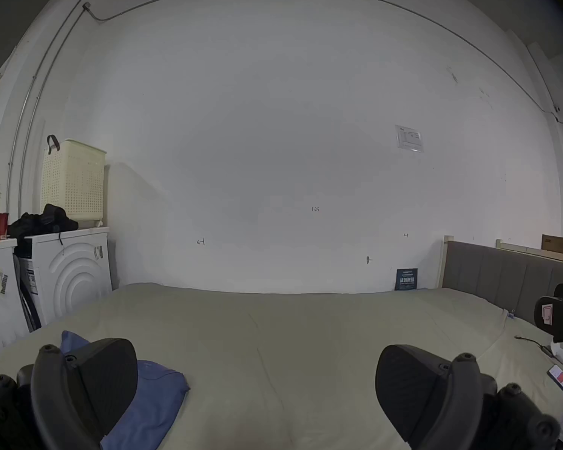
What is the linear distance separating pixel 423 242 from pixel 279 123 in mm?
1175

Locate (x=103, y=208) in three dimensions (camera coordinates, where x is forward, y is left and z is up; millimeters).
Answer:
(1118, 1200, 140)

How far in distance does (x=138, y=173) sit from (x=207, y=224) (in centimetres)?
58.6

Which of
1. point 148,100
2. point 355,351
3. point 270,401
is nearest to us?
point 270,401

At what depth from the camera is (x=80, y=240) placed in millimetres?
758

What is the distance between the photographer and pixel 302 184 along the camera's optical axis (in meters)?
1.184

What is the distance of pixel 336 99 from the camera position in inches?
46.82

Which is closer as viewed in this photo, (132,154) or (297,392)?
(297,392)

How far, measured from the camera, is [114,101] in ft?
3.600

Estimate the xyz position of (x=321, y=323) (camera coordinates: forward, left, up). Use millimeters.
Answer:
(762, -162, -376)

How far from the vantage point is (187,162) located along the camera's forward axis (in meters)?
1.145

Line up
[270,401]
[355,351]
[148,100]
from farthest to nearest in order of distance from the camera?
[148,100], [355,351], [270,401]

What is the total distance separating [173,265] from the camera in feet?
3.762

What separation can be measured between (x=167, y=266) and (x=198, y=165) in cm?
63.6

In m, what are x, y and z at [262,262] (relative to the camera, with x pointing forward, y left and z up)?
(1.173, 0.106, -0.207)

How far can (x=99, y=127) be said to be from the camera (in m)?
1.098

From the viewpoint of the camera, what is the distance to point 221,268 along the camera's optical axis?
1.161 meters

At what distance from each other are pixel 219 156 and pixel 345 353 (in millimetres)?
1127

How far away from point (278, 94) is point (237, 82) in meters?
0.269

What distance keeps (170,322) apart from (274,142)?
1.043m

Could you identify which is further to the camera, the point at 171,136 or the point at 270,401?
the point at 171,136

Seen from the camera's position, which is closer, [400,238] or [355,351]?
[355,351]

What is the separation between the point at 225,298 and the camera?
982 mm
